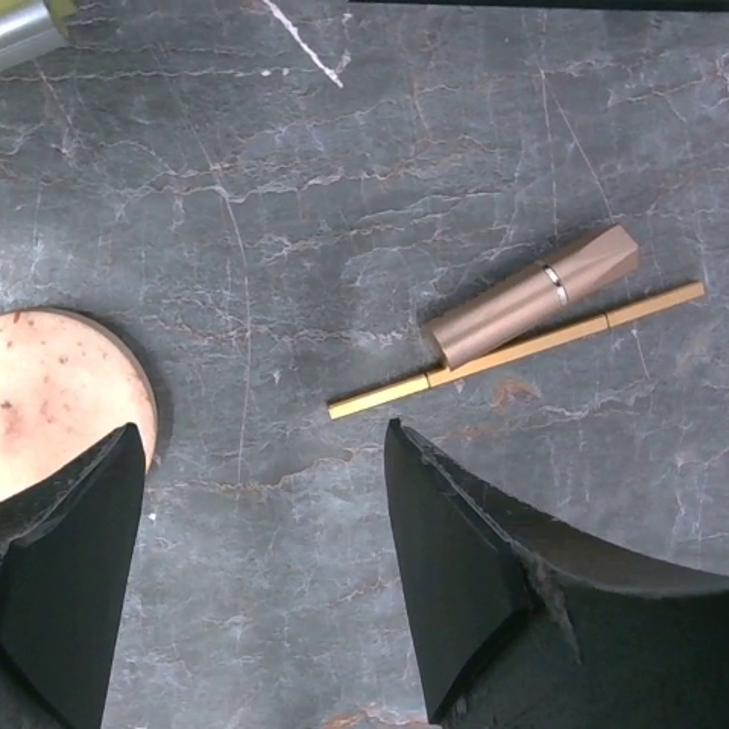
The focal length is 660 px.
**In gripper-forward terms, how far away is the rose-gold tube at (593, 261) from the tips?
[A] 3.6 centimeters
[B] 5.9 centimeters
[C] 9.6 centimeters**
C

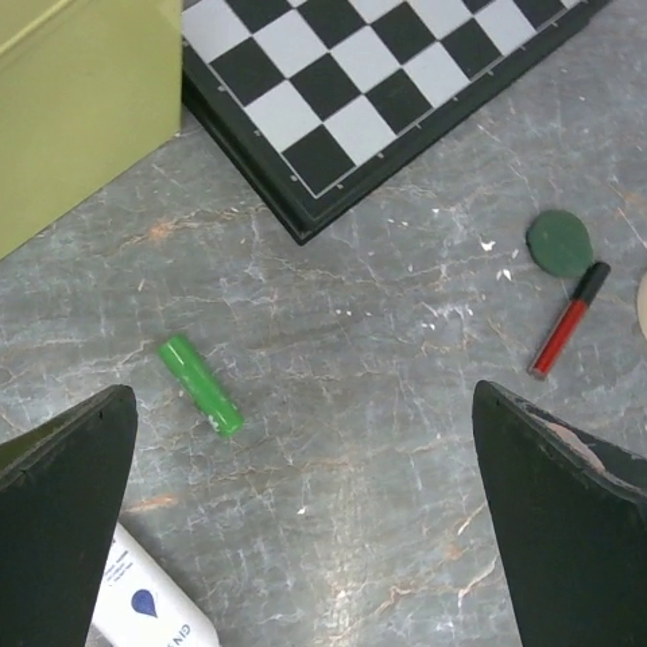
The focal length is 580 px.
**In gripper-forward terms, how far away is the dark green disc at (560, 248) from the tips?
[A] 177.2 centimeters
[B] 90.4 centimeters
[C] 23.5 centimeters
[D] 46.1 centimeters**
C

